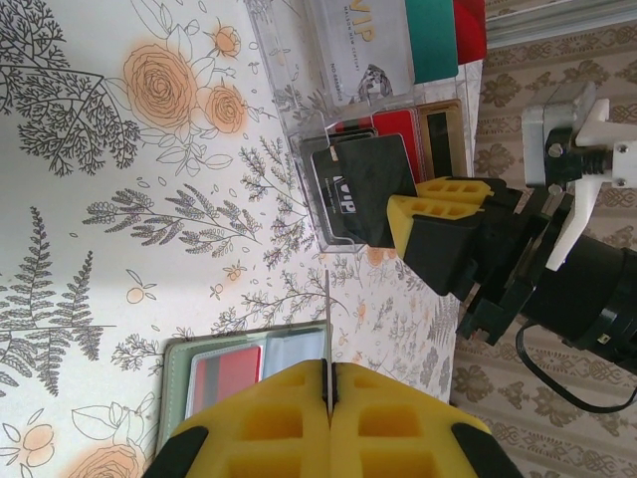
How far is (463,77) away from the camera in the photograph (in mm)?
599

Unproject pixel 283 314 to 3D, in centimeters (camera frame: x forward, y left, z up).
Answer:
(28.3, 2.8, -5.4)

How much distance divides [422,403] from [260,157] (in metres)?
0.209

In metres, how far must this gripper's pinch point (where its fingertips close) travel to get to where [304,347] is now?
0.201

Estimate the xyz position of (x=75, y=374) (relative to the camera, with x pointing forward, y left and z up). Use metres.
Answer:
(0.168, 0.108, -0.059)

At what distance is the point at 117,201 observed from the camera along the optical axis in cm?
17.8

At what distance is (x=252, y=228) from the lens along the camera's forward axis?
0.825 feet

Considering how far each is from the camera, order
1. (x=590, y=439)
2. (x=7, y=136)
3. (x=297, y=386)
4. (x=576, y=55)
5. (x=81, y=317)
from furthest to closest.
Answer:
(x=576, y=55) → (x=590, y=439) → (x=81, y=317) → (x=7, y=136) → (x=297, y=386)

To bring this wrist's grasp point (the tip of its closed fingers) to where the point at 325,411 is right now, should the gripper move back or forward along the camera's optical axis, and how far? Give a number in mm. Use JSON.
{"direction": "back", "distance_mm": 26}

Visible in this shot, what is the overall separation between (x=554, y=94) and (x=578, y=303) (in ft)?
0.344

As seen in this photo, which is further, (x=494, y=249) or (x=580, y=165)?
(x=494, y=249)

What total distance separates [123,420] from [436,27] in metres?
0.291

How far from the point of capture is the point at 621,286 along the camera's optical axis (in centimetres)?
19.1

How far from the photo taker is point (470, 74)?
2.118 feet

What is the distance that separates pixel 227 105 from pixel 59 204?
0.356 ft

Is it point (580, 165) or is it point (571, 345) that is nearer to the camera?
point (580, 165)

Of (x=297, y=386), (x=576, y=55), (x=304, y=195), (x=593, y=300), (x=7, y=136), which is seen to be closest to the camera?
(x=297, y=386)

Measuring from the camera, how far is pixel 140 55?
18.2cm

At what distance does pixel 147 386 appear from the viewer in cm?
19.7

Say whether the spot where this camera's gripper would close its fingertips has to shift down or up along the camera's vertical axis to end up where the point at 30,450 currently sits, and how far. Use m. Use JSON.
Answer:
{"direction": "down", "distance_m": 0.051}

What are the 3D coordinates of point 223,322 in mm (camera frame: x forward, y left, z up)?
(237, 60, -50)

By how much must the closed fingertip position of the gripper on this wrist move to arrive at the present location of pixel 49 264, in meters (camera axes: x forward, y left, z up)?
(0.063, 0.113, 0.024)

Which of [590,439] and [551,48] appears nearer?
[590,439]

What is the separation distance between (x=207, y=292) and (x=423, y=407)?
17.8 centimetres

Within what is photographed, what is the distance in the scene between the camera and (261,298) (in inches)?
10.33

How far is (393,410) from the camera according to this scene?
0.069 meters

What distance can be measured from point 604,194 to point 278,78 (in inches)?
24.73
